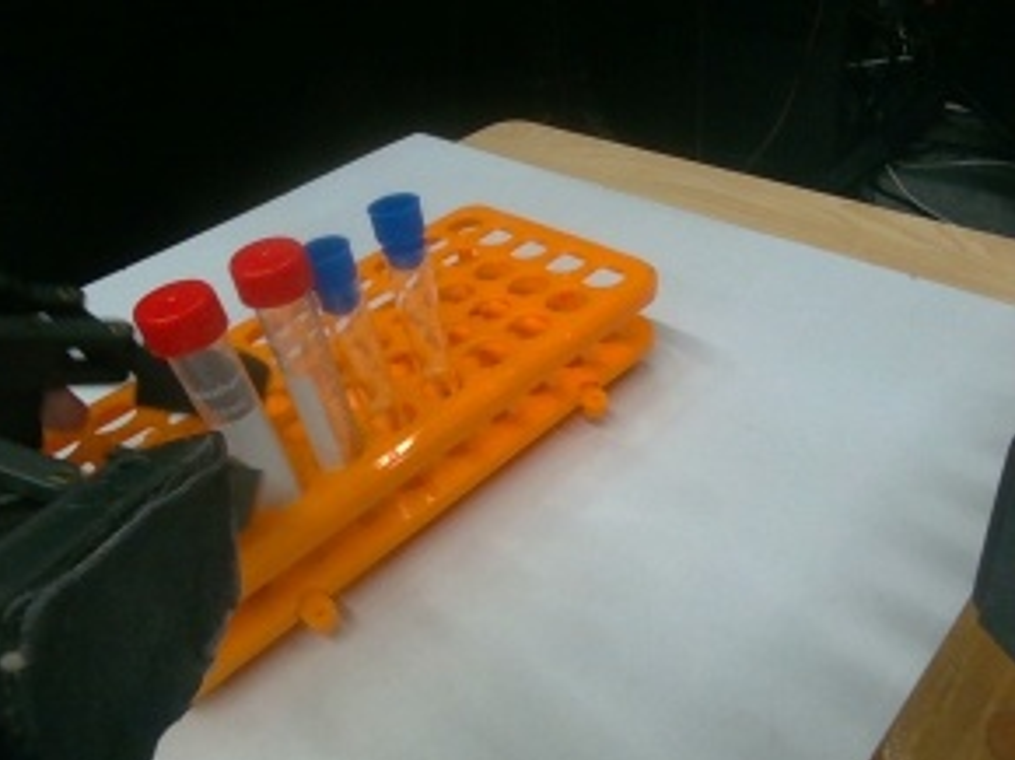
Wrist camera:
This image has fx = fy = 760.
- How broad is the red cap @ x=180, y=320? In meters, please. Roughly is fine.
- 0.02 m.
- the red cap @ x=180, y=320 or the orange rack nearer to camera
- The red cap.
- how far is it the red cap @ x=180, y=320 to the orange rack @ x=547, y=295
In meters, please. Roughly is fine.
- 0.16 m.
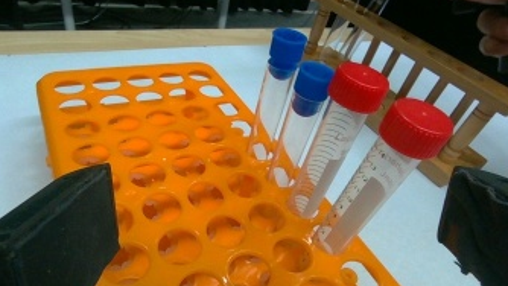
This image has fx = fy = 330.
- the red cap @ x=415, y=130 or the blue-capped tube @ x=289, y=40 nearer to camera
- The red cap.
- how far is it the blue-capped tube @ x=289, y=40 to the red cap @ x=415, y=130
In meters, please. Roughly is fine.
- 0.07 m.
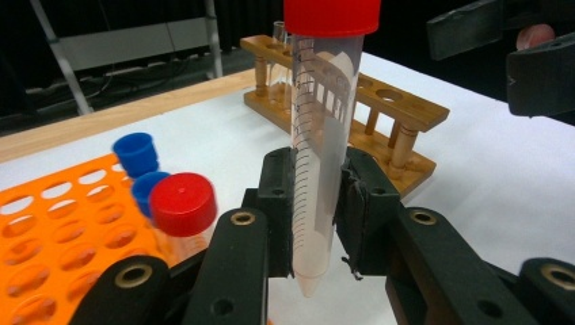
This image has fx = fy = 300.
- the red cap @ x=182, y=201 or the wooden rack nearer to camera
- The red cap.
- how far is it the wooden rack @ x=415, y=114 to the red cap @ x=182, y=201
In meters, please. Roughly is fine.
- 0.19 m.
